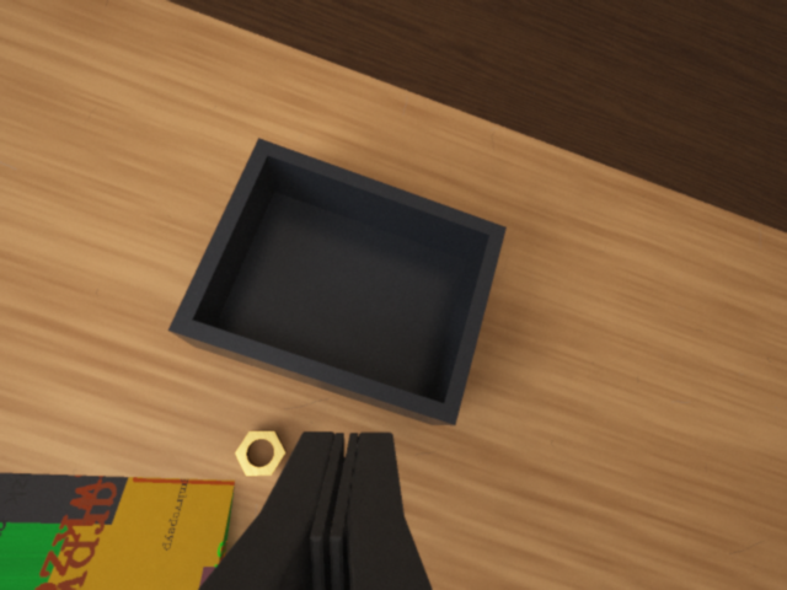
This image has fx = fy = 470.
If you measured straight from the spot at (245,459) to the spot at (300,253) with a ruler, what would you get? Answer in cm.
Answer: 10
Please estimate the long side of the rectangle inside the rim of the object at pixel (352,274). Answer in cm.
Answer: 11
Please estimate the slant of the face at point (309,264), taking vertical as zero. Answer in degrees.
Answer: 90
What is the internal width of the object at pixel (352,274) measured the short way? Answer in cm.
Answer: 8
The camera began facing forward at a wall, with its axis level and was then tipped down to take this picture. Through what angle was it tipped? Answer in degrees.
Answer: 72
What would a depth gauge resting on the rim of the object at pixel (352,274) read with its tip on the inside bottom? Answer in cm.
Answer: 4
